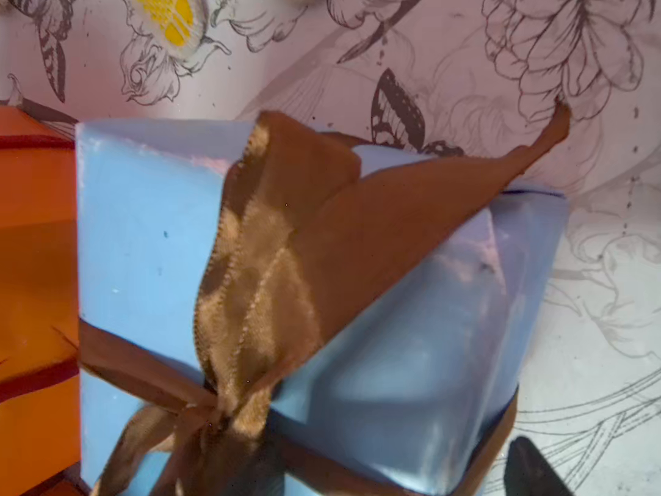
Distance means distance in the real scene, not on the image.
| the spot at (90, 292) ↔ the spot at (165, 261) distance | 1.5 inches |
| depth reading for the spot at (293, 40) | 7.1 inches |
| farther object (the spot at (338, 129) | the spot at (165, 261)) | the spot at (338, 129) |
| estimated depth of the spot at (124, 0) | 9.3 inches |
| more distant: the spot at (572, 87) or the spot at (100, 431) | the spot at (100, 431) |
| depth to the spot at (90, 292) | 5.6 inches |
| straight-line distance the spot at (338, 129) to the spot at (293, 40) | 1.6 inches |
